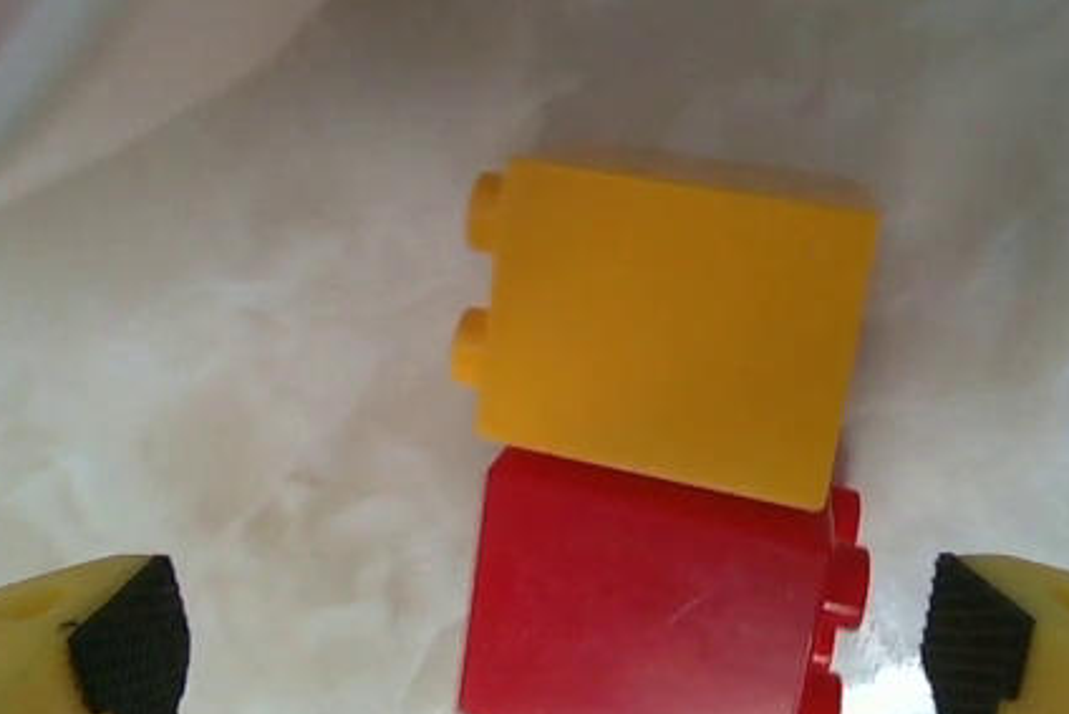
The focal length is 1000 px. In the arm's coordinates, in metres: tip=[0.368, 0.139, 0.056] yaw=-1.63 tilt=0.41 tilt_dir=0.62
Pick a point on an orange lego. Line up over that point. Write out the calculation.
Orange lego: at (666, 334)
Going straight down, the gripper lands at: (595, 535)
Error right in the picture ≈ 0.008 m
Error up in the picture ≈ 0.022 m
Picture right, in the arm's axes = (cos(yaw), sin(yaw)) = (cos(-1.63), sin(-1.63)) = (-0.059, -0.998)
Picture up, in the arm's axes = (-sin(yaw), cos(yaw)) = (0.998, -0.059)
Move = error right · picture right + error up · picture up = 0.008 · (-0.059, -0.998) + 0.022 · (0.998, -0.059) = (0.021, -0.009) m
Target = tip + move = (0.368, 0.139) + (0.021, -0.009) = (0.389, 0.130) m
Distance to move = √(0.021² + (-0.009)²) = 0.023 m
Lined up already (within 0.02 m)? 0.023 ≥ 0.02, so no
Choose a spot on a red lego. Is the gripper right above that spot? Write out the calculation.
Red lego: at (656, 621)
Going straight down, the gripper lands at: (595, 535)
Error right in the picture ≈ 0.007 m
Error up in the picture ≈ -0.010 m
Picture right, in the arm's axes = (cos(yaw), sin(yaw)) = (cos(-1.63), sin(-1.63)) = (-0.059, -0.998)
Picture up, in the arm's axes = (-sin(yaw), cos(yaw)) = (0.998, -0.059)
Move = error right · picture right + error up · picture up = 0.007 · (-0.059, -0.998) + (-0.010) · (0.998, -0.059) = (-0.010, -0.006) m
Target = tip + move = (0.368, 0.139) + (-0.010, -0.006) = (0.358, 0.133) m
Distance to move = √((-0.010)² + (-0.006)²) = 0.012 m
Lined up (within 0.02 m)? 0.012 < 0.02, so yes
